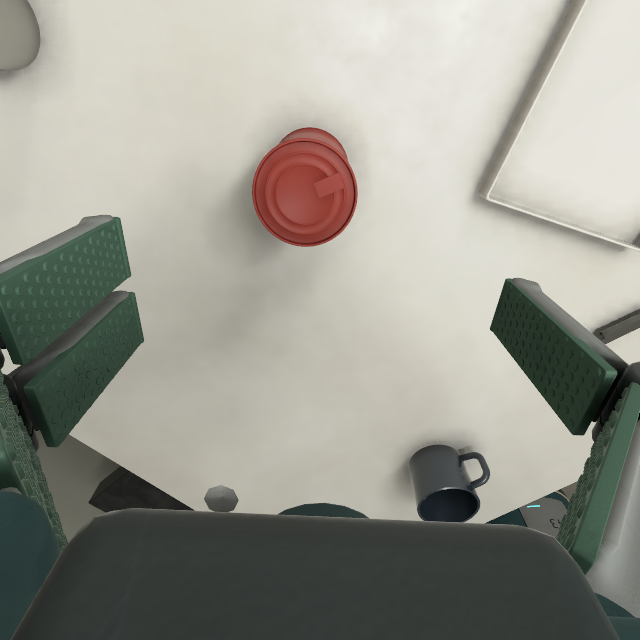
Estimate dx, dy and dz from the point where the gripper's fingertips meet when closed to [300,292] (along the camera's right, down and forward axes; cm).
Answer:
(-2.6, -2.6, 36.2)

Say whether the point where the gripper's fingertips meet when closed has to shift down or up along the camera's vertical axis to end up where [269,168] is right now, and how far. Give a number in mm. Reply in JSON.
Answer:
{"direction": "up", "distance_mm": 117}

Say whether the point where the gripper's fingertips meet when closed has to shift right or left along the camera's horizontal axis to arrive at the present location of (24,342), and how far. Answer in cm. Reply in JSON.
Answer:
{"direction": "left", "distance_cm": 8.3}

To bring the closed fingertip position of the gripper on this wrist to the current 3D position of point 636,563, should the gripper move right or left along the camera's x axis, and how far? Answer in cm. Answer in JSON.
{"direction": "right", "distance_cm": 5.8}

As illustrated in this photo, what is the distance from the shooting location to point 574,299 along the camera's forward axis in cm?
53.8

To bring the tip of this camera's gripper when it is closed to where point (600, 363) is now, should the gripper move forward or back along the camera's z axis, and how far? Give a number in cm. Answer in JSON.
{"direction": "back", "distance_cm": 6.0}

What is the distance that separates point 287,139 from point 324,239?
0.093 m

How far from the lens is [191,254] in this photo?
1.679 feet

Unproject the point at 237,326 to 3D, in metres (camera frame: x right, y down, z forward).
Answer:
(-0.120, 0.009, 0.566)

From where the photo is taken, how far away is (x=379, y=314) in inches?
21.78

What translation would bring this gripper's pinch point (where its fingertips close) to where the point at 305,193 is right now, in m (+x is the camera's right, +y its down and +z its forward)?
(-0.011, -0.099, 0.164)

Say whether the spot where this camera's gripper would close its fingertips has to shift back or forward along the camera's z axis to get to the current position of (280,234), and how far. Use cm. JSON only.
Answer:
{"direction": "forward", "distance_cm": 18.2}

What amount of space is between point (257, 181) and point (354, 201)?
8.6 cm

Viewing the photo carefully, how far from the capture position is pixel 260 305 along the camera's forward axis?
548 mm

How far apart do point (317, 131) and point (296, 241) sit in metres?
0.132

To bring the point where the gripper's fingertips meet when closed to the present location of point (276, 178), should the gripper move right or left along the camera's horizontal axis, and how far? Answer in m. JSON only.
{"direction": "left", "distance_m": 0.036}

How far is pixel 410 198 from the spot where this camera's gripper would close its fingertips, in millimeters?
346

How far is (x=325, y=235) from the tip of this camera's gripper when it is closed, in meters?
0.194

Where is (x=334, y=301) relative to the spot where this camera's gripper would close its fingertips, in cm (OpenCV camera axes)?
(2.2, -1.4, 36.8)

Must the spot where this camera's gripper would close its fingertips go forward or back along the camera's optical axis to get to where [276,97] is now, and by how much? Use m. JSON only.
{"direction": "forward", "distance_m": 0.246}
